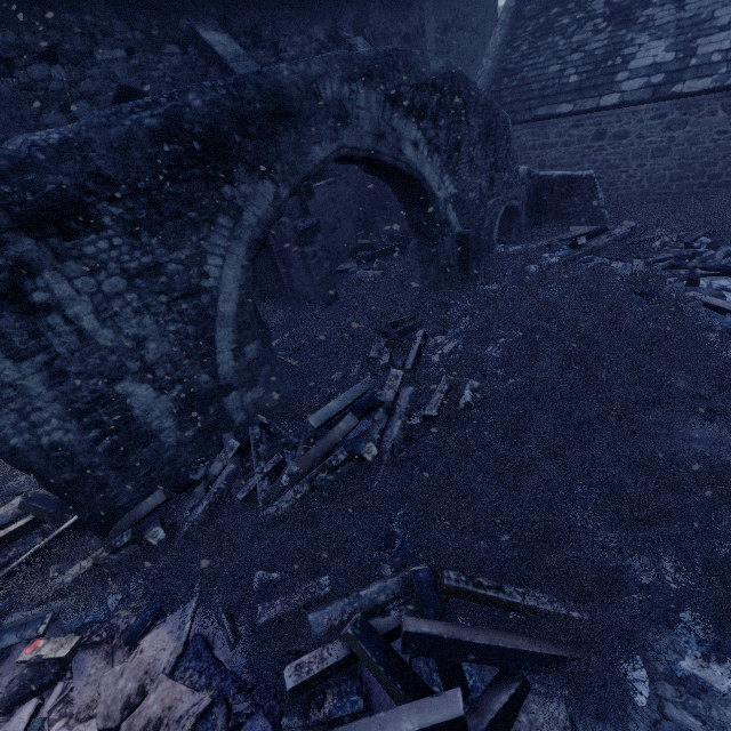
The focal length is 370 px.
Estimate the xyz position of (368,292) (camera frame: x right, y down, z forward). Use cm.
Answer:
(7, -187, 944)

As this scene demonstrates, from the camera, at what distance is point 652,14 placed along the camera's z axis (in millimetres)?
9906

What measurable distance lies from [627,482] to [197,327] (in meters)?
5.53

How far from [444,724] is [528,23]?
57.6 ft

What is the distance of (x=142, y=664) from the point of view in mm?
3600

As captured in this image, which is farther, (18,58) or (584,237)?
(584,237)

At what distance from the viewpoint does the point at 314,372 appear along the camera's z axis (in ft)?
21.8

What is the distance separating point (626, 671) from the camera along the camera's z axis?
2801 mm

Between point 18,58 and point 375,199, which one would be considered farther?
point 375,199

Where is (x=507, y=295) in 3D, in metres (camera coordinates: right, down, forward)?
(3.04, -1.50, 7.82)

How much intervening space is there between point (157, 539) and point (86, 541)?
1.29 metres

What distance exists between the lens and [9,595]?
4.67 m

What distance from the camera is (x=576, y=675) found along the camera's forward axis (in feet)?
9.88

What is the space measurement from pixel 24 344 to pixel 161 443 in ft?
6.32

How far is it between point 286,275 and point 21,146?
6.78 meters

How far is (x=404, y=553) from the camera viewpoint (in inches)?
160

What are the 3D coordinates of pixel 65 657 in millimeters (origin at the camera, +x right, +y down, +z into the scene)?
(-3217, 3131, 3922)

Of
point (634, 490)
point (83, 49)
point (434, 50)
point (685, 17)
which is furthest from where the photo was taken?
point (434, 50)

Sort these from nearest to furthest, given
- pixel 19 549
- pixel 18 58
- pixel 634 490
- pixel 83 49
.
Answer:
pixel 634 490, pixel 19 549, pixel 18 58, pixel 83 49

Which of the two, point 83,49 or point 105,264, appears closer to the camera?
point 105,264

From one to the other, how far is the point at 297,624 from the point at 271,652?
1.11 ft

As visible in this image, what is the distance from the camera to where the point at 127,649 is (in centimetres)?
388

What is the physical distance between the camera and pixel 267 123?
4.73 meters
